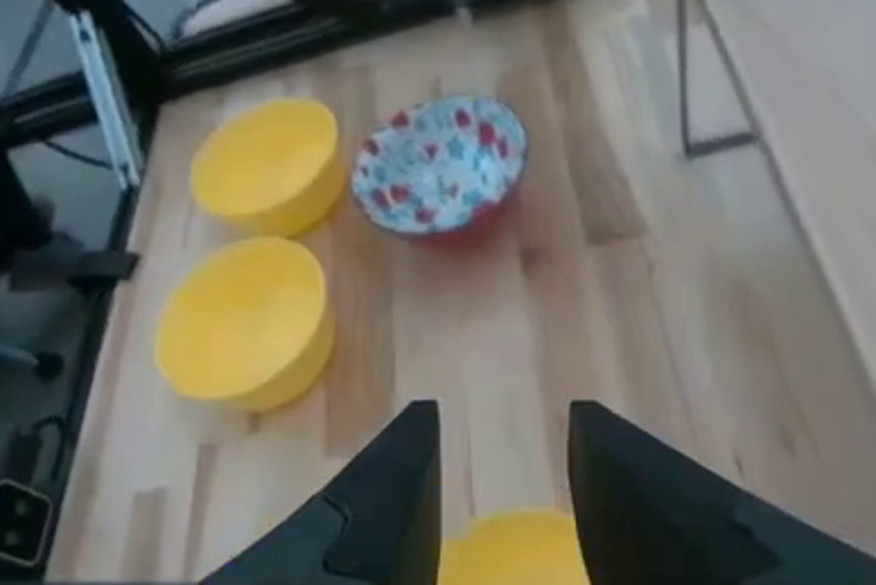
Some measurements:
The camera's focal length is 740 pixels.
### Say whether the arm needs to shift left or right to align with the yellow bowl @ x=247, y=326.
Left, no doubt.

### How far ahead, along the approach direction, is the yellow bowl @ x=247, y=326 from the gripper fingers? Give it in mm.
Approx. 371 millimetres.

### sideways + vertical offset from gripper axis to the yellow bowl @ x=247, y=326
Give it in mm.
Move the gripper 140 millimetres to the left and 138 millimetres down.

